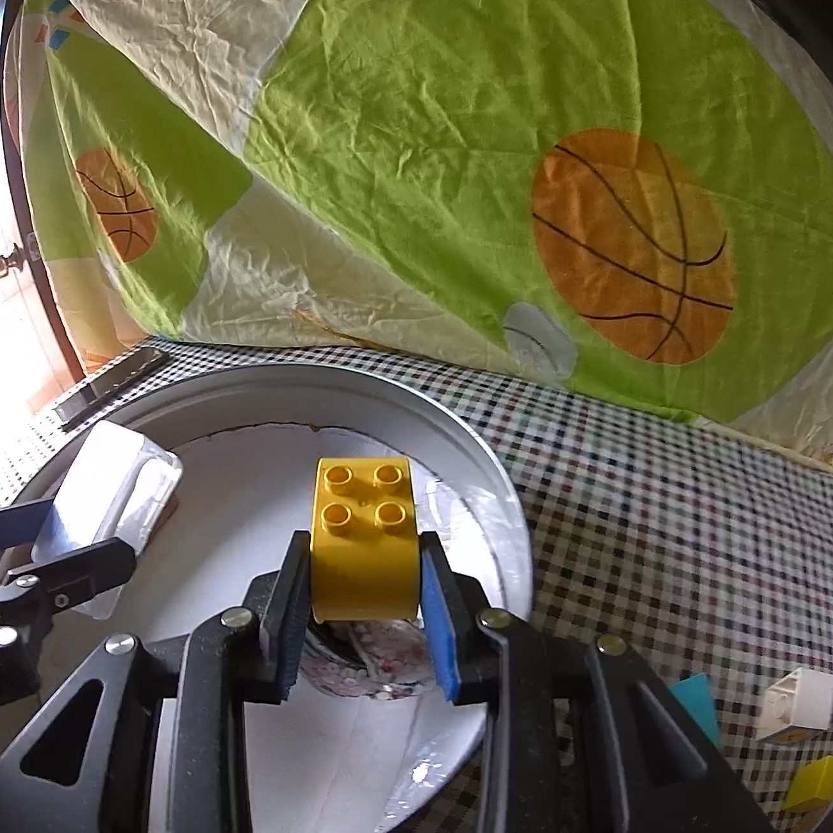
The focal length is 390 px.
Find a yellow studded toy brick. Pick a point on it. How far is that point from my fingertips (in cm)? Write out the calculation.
Where the fingertips would meet: pixel (365, 549), depth ≈ 12.9 cm
Yellow studded toy brick: pixel (366, 571), depth ≈ 10.6 cm
Forward = object depth - fingertip depth = 10.6 - 12.9 = -2.3 cm
Right of the fingertips ≈ 0.0 cm
Down from the fingertips ≈ 0.0 cm
Straight-line distance = √(forward² + right² + down²) = √((-2.3)² + 0.0² + 0.0²) = 2.3 cm
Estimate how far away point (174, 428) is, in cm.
25.2
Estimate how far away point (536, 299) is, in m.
0.25
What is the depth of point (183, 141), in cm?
27.4
